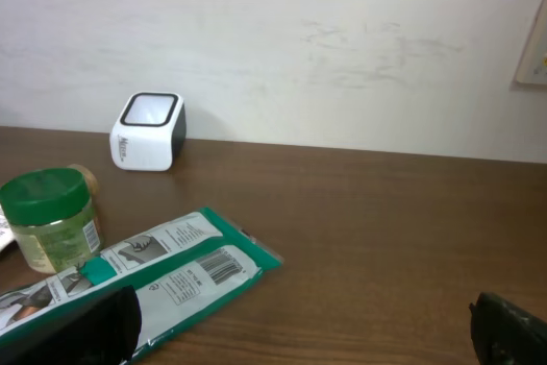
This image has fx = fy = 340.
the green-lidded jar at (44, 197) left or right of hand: left
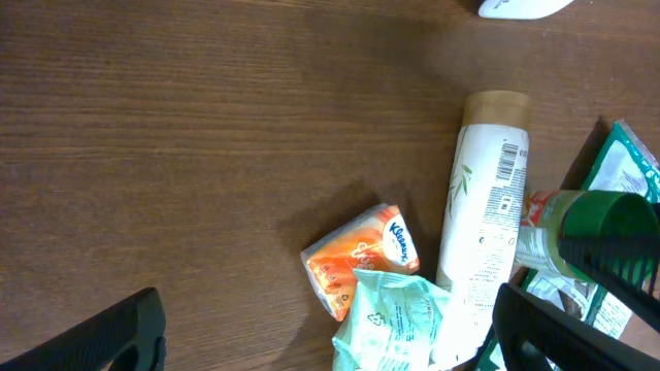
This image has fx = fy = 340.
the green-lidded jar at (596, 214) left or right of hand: right
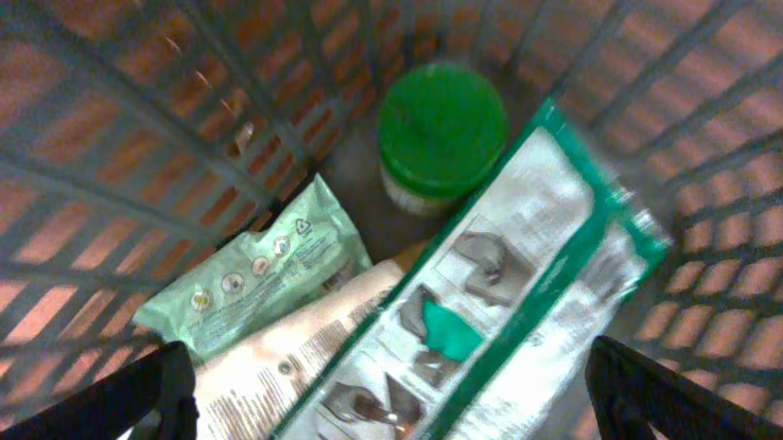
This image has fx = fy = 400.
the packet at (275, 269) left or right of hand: left
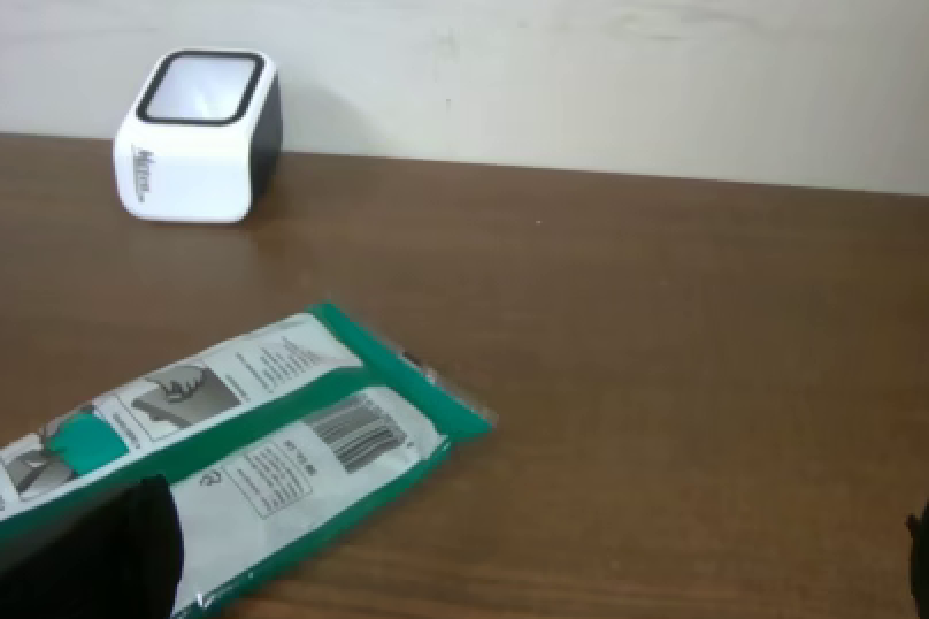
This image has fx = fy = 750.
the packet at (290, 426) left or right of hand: left
